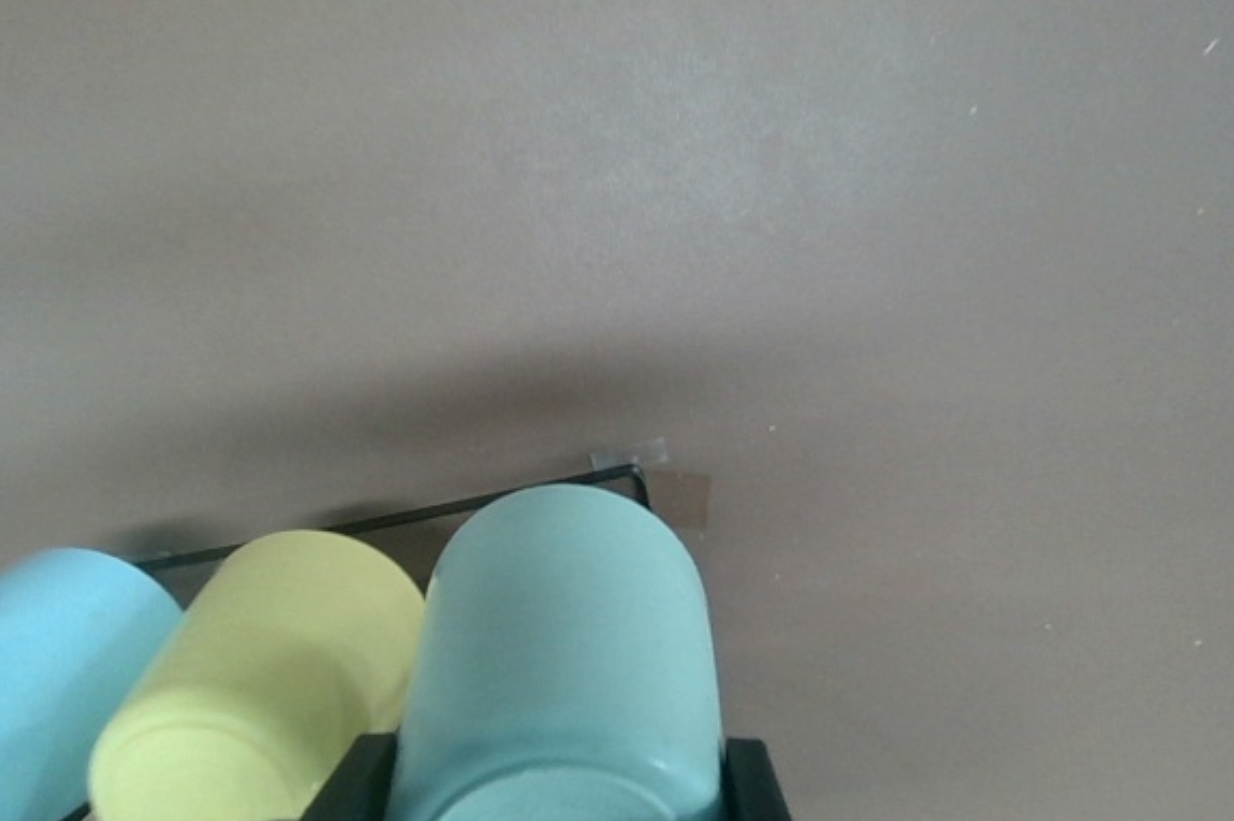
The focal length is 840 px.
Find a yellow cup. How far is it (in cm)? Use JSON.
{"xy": [271, 688], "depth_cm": 20.5}
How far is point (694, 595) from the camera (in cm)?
19.3
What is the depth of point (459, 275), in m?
0.321
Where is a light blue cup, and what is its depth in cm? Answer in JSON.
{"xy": [22, 688], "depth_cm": 22.2}
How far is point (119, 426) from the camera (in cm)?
33.4
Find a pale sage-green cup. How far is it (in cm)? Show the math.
Location: (552, 666)
Opposite edges: (398, 737), (722, 737)
Apparent size = 722 − 398 = 324 px
Physical size ≈ 5.8 cm
Depth = focal length × physical size ÷ apparent size = 840 × 5.8 ÷ 324 = 15.0 cm
